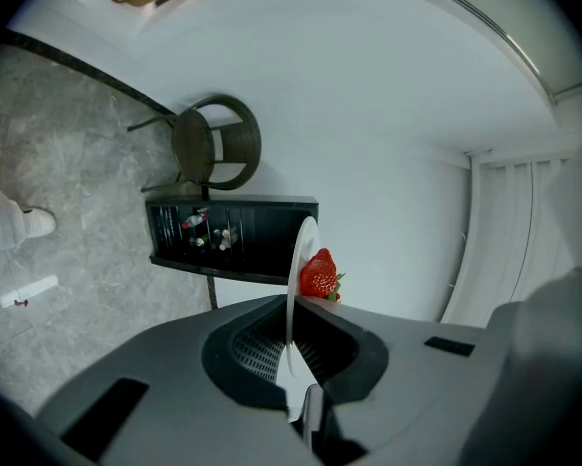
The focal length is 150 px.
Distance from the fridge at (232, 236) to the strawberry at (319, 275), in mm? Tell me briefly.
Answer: 949 mm
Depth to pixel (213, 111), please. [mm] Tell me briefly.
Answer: I'd estimate 728 mm.
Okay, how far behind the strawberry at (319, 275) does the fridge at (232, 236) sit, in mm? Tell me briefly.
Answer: The fridge at (232, 236) sits 852 mm further back.
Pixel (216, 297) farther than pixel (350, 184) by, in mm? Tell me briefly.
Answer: That's about 322 mm.
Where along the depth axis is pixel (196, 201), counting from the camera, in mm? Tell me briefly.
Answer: Somewhere near 703 mm.
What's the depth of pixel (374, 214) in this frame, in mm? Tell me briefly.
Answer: Estimated at 1187 mm.
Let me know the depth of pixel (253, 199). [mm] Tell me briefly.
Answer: Looks like 714 mm.
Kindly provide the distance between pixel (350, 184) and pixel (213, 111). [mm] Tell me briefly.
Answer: I get 1137 mm.
